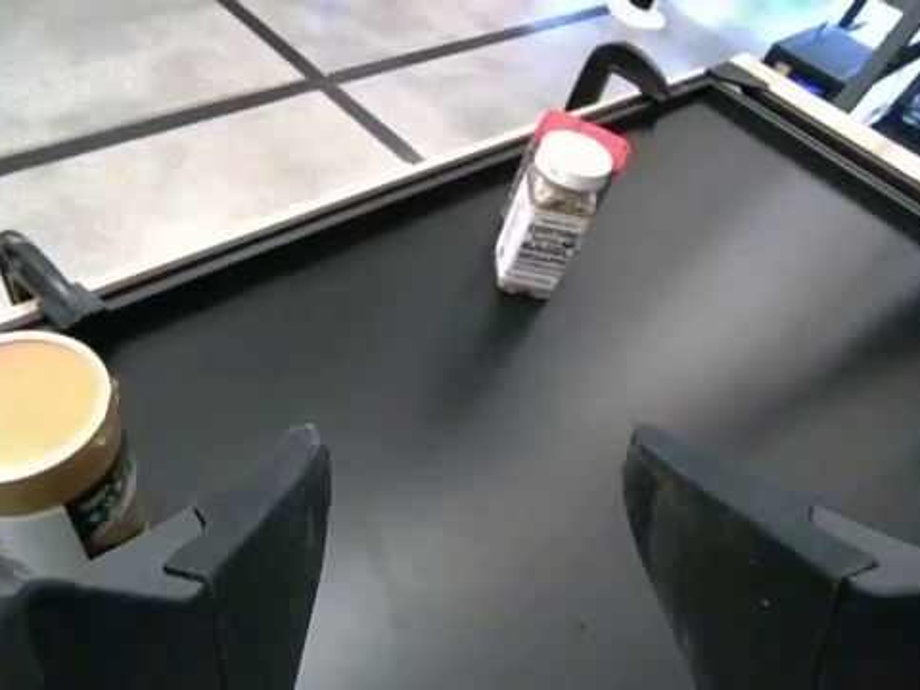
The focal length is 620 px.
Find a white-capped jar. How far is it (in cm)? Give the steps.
Pixel: (568, 175)
Edges: (520, 292), (581, 134)
Span in pixels = sqrt((581 - 520)**2 + (292 - 134)**2) = 169 px
Real span ~ 10.9 cm
Depth = focal length * real span / span in pixels = 620 * 10.9 / 169 = 40.0 cm
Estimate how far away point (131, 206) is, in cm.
165.7
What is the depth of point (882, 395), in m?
0.462
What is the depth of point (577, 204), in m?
0.383
